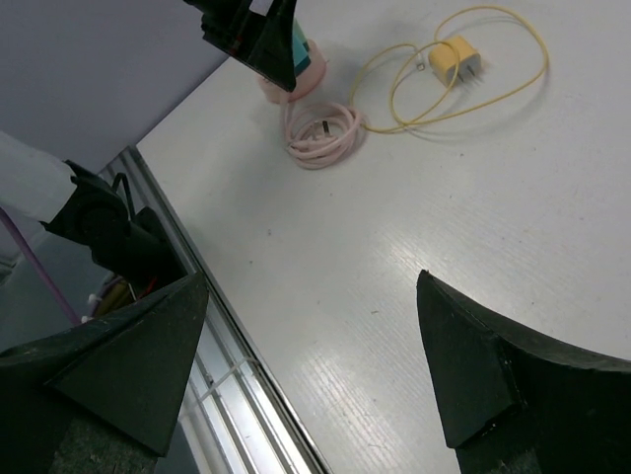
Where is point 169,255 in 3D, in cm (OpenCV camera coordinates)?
(-19.7, 2.6, 49.4)

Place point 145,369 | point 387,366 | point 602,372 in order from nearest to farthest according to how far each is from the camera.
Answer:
point 602,372 < point 145,369 < point 387,366

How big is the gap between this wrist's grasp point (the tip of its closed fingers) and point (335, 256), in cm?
24.6

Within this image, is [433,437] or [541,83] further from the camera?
[541,83]

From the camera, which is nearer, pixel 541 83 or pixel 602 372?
pixel 602 372

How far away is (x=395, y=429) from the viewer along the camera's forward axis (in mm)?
295

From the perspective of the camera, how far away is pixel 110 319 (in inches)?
3.82

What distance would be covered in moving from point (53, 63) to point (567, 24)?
68.2 centimetres

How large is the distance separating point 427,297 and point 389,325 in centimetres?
21.3

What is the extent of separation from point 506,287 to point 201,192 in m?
0.41

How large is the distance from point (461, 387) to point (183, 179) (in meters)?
0.55

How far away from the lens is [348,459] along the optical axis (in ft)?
0.98

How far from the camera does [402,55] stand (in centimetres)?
49.7

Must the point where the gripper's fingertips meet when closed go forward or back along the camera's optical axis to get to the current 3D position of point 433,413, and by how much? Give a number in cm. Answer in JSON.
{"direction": "forward", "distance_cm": 14.0}

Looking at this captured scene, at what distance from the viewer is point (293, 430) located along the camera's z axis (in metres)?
0.33

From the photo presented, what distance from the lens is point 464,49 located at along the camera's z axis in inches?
16.41

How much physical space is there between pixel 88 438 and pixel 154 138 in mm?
681

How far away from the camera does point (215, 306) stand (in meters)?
0.43

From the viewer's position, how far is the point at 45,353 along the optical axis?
0.238 ft

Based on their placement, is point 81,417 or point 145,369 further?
point 145,369

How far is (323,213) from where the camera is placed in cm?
42.8

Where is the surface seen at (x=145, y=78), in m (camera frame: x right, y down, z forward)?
(-0.302, -0.266, 0.654)

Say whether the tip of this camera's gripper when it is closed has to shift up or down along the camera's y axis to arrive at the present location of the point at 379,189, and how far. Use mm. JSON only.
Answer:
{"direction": "up", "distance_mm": 67}

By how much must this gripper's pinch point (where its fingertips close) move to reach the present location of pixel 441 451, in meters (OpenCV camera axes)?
(0.090, 0.137, 0.126)

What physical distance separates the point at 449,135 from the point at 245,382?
0.32 metres

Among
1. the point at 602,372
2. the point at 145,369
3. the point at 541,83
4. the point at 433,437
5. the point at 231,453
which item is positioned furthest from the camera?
the point at 541,83

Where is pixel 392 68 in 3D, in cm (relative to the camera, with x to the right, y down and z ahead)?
(8.9, -21.2, 49.2)
